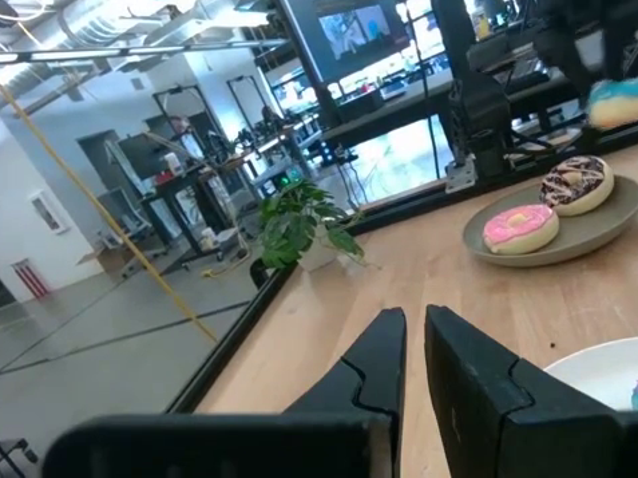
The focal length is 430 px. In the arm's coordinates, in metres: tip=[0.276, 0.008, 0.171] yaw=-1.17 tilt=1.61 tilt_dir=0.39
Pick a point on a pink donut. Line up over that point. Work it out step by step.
Pink donut: pixel (519, 226)
Spot straight below the gripper: below the picture
Offset right in the picture: about 0.112 m
Offset up in the picture: about 0.352 m
Picture right, in the arm's axes = (cos(yaw), sin(yaw)) = (cos(-1.17), sin(-1.17)) = (0.390, -0.921)
Picture up, in the arm's axes = (-sin(yaw), cos(yaw)) = (0.921, 0.390)
Move = offset right * picture right + offset up * picture up = 0.112 * (0.390, -0.921) + 0.352 * (0.921, 0.390) = (0.368, 0.034) m
New position = tip + move = (0.276, 0.008) + (0.368, 0.034) = (0.644, 0.042) m
Length of the move = sqrt(0.368^2 + 0.034^2) = 0.370 m
Lined up to begin with (within 0.02 m)? 0.370 >= 0.02, so no
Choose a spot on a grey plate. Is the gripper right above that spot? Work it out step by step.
Grey plate: pixel (621, 216)
Spot straight below the gripper: below the picture
Offset right in the picture: about 0.209 m
Offset up in the picture: about 0.333 m
Picture right, in the arm's axes = (cos(yaw), sin(yaw)) = (cos(-1.17), sin(-1.17)) = (0.390, -0.921)
Picture up, in the arm's axes = (-sin(yaw), cos(yaw)) = (0.921, 0.390)
Move = offset right * picture right + offset up * picture up = 0.209 * (0.390, -0.921) + 0.333 * (0.921, 0.390) = (0.388, -0.063) m
New position = tip + move = (0.276, 0.008) + (0.388, -0.063) = (0.664, -0.055) m
Length of the move = sqrt(0.388^2 + (-0.063)^2) = 0.393 m
Lined up (within 0.02 m)? 0.393 >= 0.02, so no
